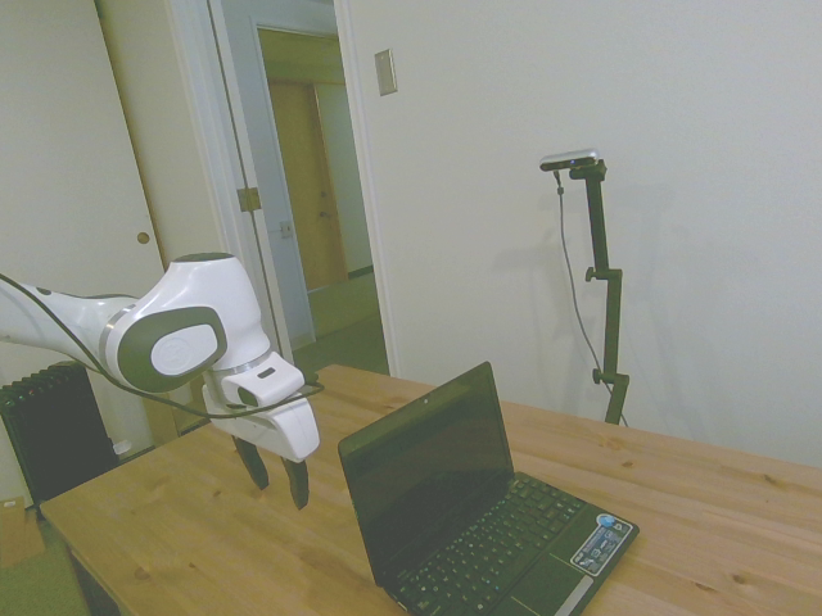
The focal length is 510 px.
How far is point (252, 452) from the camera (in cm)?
70.7
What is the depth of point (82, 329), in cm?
55.6
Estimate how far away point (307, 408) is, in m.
0.604
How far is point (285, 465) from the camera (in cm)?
63.9
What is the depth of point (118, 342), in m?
0.501
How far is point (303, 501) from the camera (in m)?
0.670
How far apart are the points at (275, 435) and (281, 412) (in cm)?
4.7
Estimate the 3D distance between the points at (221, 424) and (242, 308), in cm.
20.5
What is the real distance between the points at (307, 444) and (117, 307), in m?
0.261
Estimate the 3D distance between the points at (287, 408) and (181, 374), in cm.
12.4
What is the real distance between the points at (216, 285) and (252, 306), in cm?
5.1
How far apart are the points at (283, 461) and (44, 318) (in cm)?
30.8
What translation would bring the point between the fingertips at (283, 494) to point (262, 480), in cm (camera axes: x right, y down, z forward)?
-3.4, -1.3, 2.0
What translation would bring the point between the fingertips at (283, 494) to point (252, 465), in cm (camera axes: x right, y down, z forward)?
-4.4, -4.0, 0.5
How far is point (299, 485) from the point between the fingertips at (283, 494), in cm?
6.4
